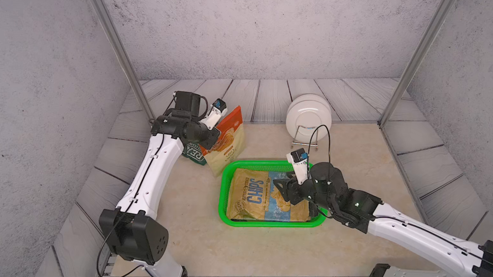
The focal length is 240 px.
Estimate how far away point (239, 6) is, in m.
0.856
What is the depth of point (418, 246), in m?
0.462
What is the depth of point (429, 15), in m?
0.876
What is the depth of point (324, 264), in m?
0.810
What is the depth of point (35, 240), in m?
0.596
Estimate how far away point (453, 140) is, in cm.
83.7
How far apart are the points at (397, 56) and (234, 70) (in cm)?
68.3
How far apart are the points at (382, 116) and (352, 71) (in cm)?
34.1
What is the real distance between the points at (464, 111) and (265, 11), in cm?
74.6
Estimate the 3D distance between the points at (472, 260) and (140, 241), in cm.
58.0
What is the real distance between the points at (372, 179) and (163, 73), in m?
1.013
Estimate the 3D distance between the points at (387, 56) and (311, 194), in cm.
72.9
